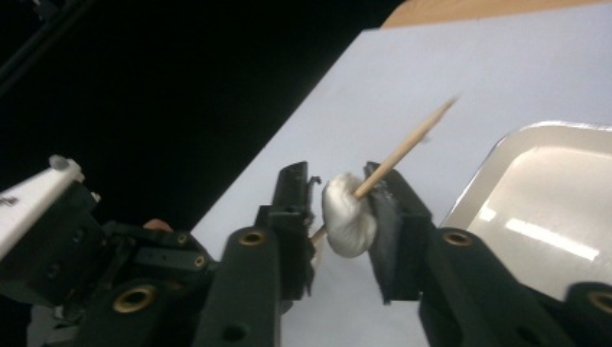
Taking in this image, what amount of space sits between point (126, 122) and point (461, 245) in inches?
35.76

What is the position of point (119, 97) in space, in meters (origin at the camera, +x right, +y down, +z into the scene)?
(-0.472, -0.195, 0.792)

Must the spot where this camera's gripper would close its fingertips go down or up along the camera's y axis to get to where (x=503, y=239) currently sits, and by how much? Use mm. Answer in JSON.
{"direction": "down", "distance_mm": 33}

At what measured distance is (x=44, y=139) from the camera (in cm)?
74.3

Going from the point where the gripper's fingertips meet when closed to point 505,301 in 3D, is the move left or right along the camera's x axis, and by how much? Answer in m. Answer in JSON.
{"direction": "right", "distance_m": 0.025}

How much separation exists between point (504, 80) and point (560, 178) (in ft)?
0.38

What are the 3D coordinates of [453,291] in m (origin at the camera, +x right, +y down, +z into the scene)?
(0.027, 0.021, 0.056)

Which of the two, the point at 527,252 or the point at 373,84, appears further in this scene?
the point at 373,84

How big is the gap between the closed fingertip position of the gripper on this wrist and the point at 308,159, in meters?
0.28

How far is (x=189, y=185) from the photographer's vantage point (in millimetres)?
936

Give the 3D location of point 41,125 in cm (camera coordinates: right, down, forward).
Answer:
(-62.3, -11.7, 73.4)

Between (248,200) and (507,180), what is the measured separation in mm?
292

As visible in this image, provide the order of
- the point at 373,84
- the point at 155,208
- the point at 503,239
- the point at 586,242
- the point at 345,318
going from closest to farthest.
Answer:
the point at 586,242 < the point at 503,239 < the point at 345,318 < the point at 373,84 < the point at 155,208

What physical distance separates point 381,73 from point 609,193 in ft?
0.89

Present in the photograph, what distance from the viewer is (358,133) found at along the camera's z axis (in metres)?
0.36

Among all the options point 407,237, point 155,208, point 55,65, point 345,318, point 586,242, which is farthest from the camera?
point 155,208

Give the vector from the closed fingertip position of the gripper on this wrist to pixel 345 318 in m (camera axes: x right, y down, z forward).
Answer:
(0.022, 0.100, 0.123)

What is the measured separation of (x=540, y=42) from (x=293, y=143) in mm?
281

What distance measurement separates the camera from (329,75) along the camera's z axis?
481 millimetres

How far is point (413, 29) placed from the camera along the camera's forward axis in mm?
412

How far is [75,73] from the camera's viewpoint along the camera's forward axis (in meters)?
0.74

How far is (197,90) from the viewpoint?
0.87m

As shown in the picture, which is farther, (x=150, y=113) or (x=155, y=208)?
(x=155, y=208)

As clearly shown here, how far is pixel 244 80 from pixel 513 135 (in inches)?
32.41

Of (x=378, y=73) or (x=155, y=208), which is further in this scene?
(x=155, y=208)

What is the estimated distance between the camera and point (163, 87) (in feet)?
2.73

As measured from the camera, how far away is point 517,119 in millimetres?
245
